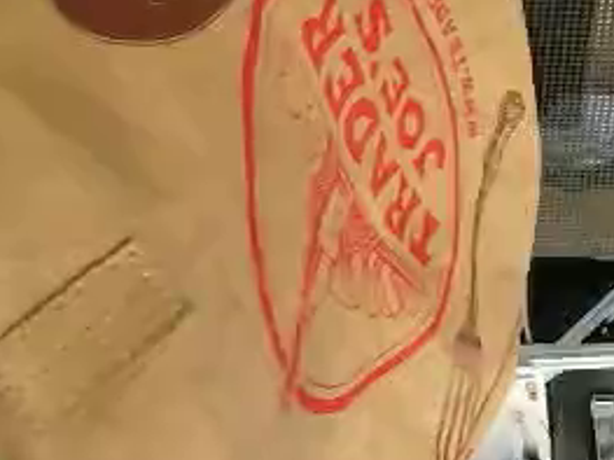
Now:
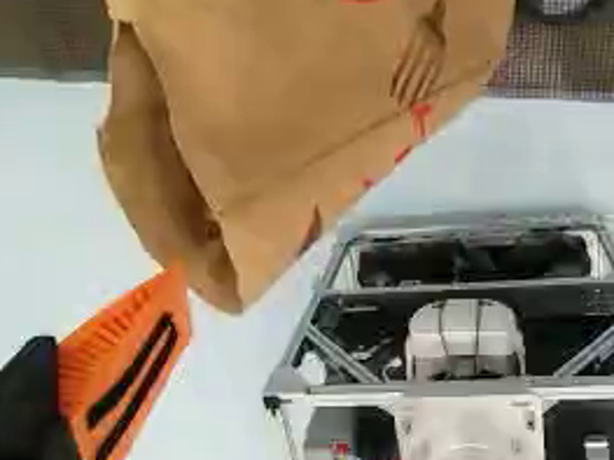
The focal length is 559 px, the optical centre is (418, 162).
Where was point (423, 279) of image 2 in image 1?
hidden
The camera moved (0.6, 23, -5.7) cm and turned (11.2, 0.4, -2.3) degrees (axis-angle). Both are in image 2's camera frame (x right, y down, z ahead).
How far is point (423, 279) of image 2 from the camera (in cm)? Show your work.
In image 1: hidden, so can't triangulate
Depth ≈ 113.7 cm
